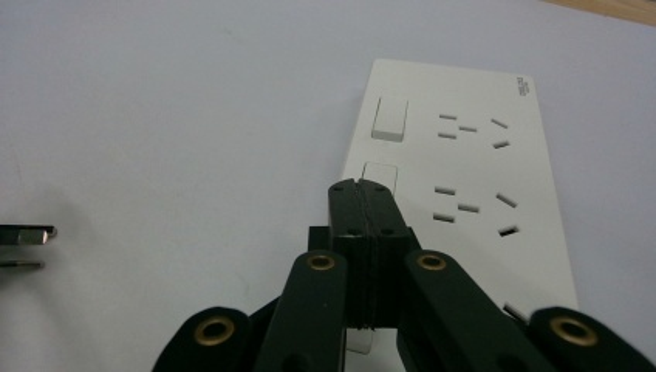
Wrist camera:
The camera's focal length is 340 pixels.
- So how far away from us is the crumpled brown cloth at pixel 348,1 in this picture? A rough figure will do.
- crumpled brown cloth not visible
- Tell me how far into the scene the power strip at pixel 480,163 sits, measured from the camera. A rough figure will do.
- around 14 cm
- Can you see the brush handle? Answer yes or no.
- no
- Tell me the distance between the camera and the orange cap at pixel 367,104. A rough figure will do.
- no orange cap in this image
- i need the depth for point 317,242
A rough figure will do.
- around 9 cm
